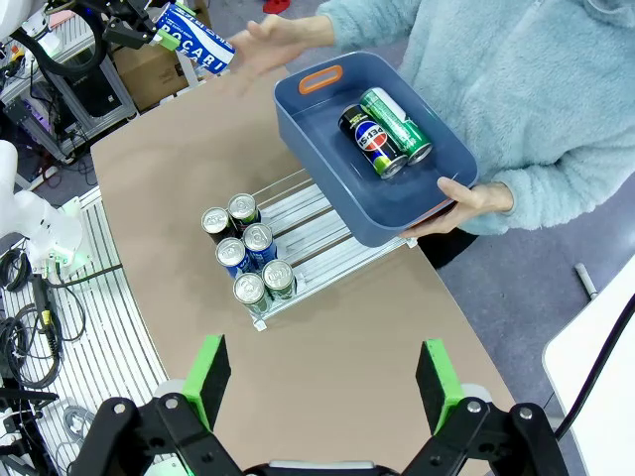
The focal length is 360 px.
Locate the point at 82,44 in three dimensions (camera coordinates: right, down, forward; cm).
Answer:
(-110.0, -96.0, 123.2)

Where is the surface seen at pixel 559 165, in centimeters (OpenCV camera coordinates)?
(39.1, -13.2, 47.1)

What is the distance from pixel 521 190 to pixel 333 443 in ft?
1.85

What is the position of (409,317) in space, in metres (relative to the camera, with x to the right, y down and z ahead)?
(0.191, 0.144, 0.706)

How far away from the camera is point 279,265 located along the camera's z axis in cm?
59.2

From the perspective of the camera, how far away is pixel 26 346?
0.78 meters

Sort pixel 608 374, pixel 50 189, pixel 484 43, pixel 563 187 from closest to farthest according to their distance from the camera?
pixel 484 43 < pixel 563 187 < pixel 608 374 < pixel 50 189

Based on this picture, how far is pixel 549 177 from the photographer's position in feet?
1.53

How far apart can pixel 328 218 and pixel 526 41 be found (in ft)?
1.72

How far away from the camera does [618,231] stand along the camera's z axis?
1.78 m

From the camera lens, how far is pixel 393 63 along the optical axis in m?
2.08

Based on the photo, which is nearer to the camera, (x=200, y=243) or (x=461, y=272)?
(x=200, y=243)

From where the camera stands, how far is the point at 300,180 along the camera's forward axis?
80.3 centimetres

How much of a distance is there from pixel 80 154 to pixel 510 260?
256.3 centimetres

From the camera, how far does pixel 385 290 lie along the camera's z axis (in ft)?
2.37

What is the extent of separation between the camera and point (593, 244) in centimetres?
175.6

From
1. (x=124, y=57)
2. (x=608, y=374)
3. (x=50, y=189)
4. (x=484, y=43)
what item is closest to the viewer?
(x=484, y=43)

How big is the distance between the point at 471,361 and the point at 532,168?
0.41m

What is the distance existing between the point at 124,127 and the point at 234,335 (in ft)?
2.15

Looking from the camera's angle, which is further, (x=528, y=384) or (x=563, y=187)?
(x=528, y=384)

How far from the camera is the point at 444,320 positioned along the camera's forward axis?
2.309 feet

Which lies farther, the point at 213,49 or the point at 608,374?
the point at 608,374

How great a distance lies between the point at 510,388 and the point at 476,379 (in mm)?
1150
